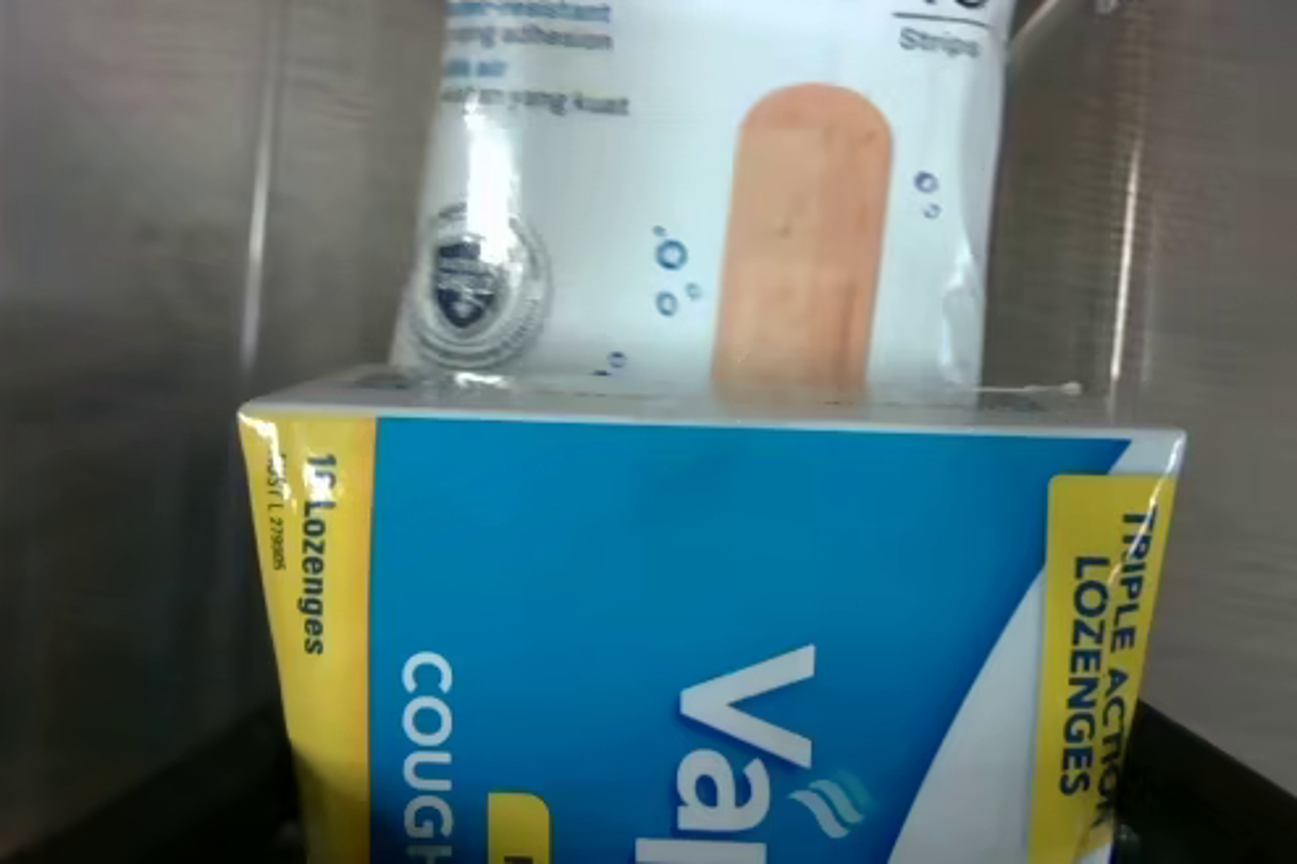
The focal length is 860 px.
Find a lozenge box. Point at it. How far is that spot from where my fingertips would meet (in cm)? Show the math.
Where the fingertips would meet: pixel (722, 701), depth ≈ 9.5 cm
Lozenge box: pixel (689, 631), depth ≈ 6.9 cm
Ahead = object depth - fingertip depth = 6.9 - 9.5 = -2.6 cm
Right of the fingertips ≈ -0.3 cm
Down from the fingertips ≈ -1.5 cm
Distance = √(ahead² + right² + down²) = √((-2.6)² + (-0.3)² + (-1.5)²) = 3.0 cm
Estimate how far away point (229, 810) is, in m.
0.065
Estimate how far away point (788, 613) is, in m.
0.069
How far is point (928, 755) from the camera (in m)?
0.071
